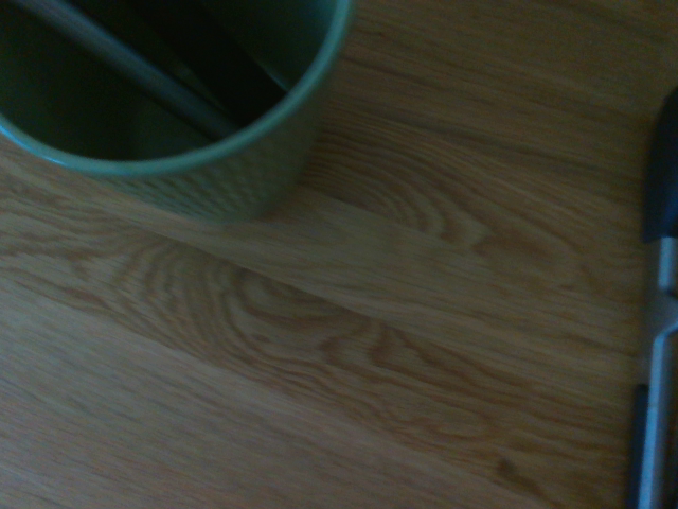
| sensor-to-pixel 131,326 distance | 32.7cm |
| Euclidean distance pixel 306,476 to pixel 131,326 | 11.5cm |
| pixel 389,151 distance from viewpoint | 33.7cm |
